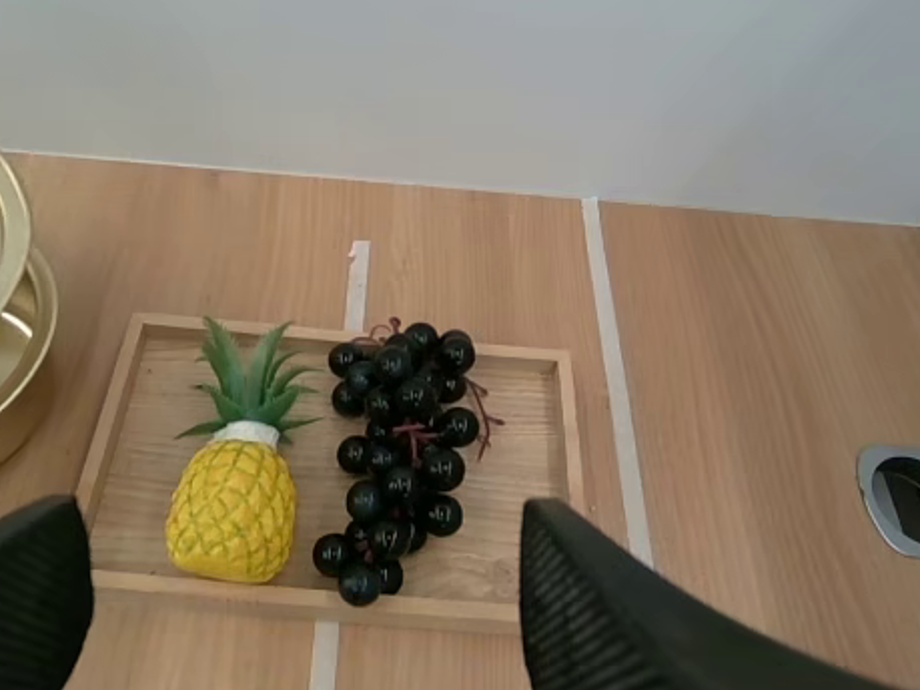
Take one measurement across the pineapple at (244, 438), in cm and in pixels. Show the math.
True size: about 12.0 cm
Edges: (222, 577), (260, 342)
Size in the image = sqrt((260 - 222)^2 + (577 - 342)^2) = 238 px
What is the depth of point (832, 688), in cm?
6.3
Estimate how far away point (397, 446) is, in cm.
40.1
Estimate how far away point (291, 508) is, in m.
0.37
